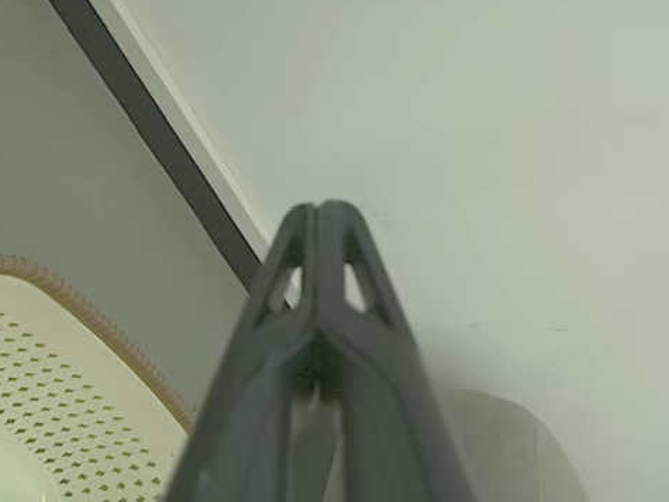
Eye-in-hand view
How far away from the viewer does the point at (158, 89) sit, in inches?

Estimated at 28.0 in.

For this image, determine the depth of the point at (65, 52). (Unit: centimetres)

About 68.8 cm.

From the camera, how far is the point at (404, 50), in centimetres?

Its depth is about 65.9 cm.

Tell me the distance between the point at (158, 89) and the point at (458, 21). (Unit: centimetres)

That's roughly 31.4 cm.

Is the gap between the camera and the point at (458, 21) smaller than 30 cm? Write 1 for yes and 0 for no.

0

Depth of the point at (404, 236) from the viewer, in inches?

It's about 32.8 in away.

